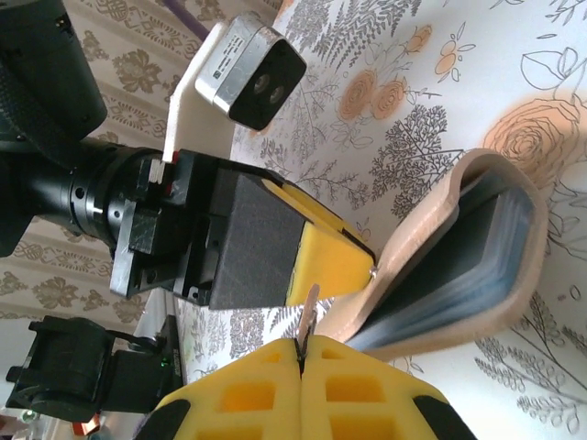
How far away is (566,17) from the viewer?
0.463 ft

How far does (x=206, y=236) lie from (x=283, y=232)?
0.040 metres

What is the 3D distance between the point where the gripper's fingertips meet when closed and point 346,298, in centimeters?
8.7

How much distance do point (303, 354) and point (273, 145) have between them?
318mm

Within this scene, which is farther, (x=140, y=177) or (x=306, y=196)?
(x=306, y=196)

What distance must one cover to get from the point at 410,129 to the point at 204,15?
1.683 feet

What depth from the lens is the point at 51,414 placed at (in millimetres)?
335

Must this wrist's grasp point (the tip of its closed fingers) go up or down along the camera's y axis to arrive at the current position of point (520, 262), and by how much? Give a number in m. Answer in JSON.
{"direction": "up", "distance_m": 0.021}

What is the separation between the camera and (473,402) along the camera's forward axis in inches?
4.91

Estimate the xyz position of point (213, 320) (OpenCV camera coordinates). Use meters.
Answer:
(-0.085, 0.103, 0.365)

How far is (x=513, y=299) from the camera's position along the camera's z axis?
11.5 centimetres

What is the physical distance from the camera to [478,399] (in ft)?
0.406

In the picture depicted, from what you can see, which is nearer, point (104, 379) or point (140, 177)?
point (140, 177)

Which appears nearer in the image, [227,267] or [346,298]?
[227,267]

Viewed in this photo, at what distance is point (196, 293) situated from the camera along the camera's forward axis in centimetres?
16.2

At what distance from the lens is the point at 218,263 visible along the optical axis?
0.490 ft

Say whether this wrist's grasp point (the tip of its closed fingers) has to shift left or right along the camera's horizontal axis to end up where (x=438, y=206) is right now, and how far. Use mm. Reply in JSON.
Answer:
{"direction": "right", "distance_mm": 49}

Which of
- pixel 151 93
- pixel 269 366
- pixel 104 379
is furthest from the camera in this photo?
pixel 151 93

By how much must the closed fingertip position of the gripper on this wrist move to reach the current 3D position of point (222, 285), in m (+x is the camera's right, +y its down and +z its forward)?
(-0.032, -0.008, 0.054)

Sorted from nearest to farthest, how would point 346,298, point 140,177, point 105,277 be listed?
point 140,177, point 346,298, point 105,277

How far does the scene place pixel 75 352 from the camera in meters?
0.346

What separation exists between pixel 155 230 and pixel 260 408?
0.092m

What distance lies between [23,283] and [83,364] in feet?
1.217

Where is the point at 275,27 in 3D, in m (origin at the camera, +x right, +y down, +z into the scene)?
(-0.031, -0.286, 0.531)

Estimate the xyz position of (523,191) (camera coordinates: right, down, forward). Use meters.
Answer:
(0.079, -0.010, 0.124)

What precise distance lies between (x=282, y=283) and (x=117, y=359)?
0.318 meters

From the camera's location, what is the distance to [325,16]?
0.370 meters
